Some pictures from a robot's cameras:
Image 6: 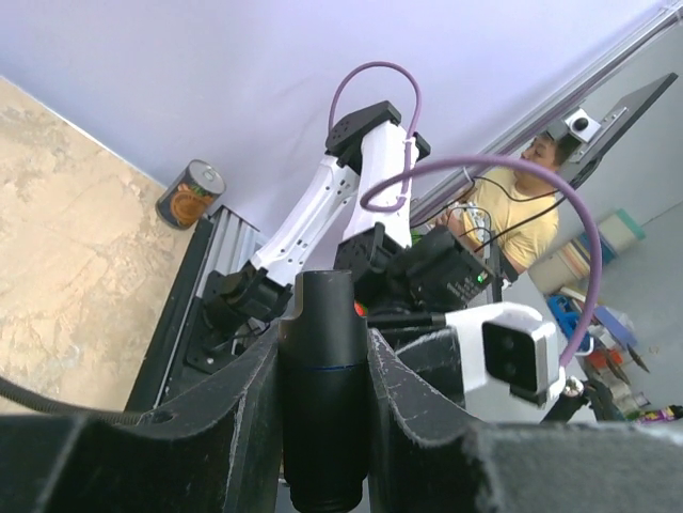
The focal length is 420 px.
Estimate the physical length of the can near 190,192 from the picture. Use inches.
About 5.1 inches, I think.
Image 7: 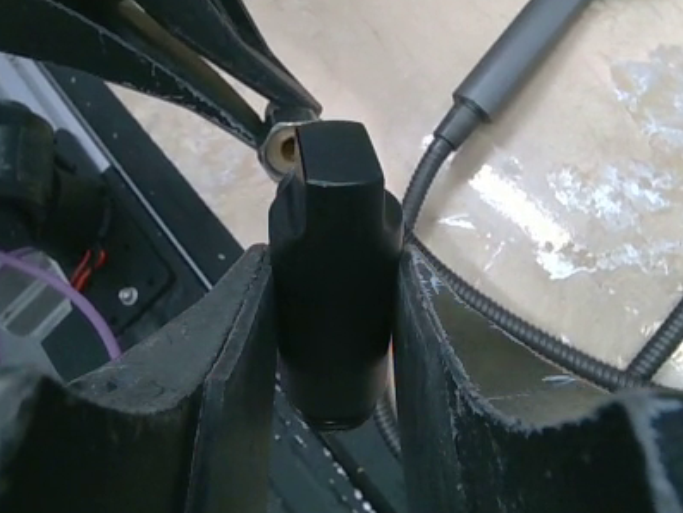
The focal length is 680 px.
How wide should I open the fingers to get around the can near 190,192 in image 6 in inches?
It's about 2.8 inches across.
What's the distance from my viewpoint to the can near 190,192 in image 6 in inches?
Maybe 27.5 inches.
